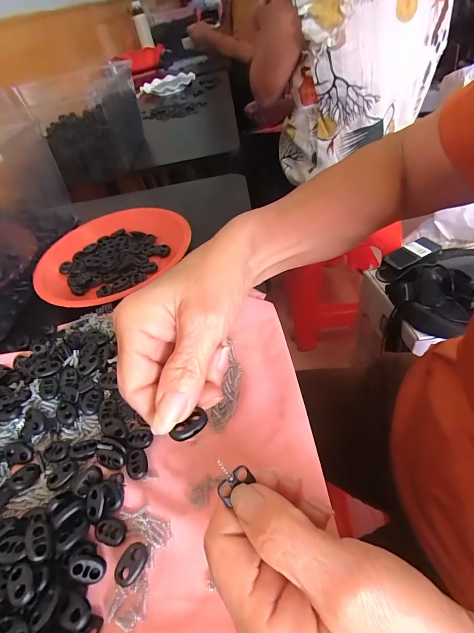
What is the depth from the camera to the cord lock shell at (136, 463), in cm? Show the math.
Edges: (136, 449), (136, 480)
Real size across the line of sight ~ 2.3 cm
Apparent size = 480 - 449 = 31 px
Focal length ~ 320 px
Depth = focal length * real size / apparent size = 320 * 2.3 / 31 = 23.7 cm
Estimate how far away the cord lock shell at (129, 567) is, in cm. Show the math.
Edges: (144, 544), (118, 584)
Real size across the line of sight ~ 2.9 cm
Apparent size = sqrt((144 - 118)**2 + (584 - 544)**2) = 48 px
Depth = focal length * real size / apparent size = 320 * 2.9 / 48 = 19.3 cm
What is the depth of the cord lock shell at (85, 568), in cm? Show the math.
Edges: (68, 569), (106, 569)
Real size across the line of sight ~ 2.3 cm
Apparent size = 106 - 68 = 38 px
Depth = focal length * real size / apparent size = 320 * 2.3 / 38 = 19.4 cm
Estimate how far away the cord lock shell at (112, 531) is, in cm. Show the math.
Edges: (94, 531), (127, 531)
Real size across the line of sight ~ 2.1 cm
Apparent size = 127 - 94 = 33 px
Depth = focal length * real size / apparent size = 320 * 2.1 / 33 = 20.4 cm
